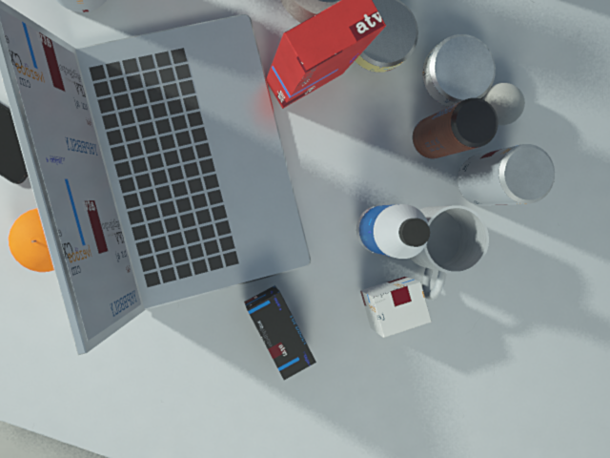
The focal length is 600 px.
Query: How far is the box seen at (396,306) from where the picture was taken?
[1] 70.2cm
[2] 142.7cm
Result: [1]
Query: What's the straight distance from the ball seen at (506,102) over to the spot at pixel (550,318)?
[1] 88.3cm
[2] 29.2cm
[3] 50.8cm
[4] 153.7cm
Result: [2]
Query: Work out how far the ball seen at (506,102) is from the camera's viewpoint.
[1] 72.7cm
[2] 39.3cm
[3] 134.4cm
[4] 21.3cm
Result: [1]
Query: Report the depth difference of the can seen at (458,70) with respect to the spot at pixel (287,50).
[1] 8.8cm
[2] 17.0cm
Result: [2]
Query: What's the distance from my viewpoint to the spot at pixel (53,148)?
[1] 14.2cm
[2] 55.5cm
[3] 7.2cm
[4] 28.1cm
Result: [2]
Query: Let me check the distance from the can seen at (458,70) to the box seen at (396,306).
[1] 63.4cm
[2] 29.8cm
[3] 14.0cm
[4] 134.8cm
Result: [2]
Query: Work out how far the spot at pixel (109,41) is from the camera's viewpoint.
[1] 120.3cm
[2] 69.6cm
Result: [2]
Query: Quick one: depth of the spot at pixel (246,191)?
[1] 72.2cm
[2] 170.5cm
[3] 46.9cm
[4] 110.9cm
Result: [1]
